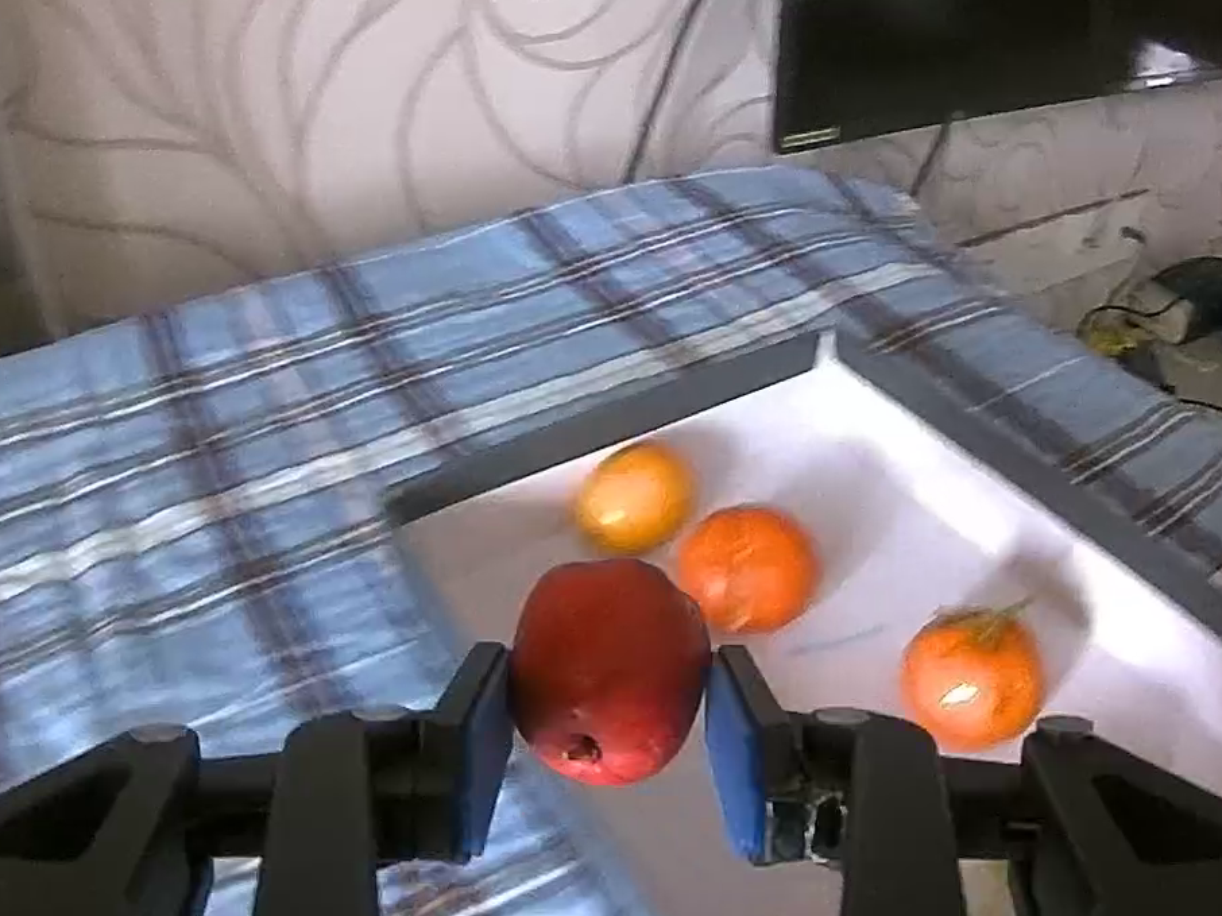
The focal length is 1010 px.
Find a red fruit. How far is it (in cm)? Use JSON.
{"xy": [610, 691], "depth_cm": 13.2}
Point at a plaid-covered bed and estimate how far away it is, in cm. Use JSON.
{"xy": [7, 533], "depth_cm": 32.2}
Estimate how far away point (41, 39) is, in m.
0.432
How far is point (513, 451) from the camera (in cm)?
30.4
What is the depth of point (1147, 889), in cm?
6.3
